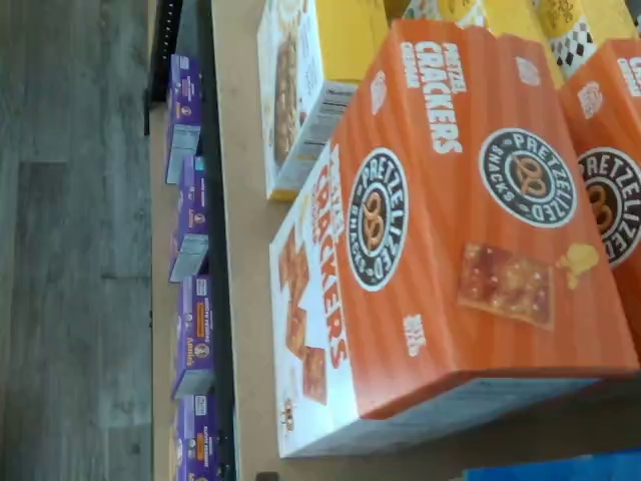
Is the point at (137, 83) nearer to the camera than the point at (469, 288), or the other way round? point at (469, 288)
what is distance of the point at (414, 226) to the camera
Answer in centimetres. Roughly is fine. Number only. 21
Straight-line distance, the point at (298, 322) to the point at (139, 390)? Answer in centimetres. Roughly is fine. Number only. 80
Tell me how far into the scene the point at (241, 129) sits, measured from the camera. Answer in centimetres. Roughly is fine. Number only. 45
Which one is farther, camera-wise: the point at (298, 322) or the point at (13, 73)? point at (13, 73)
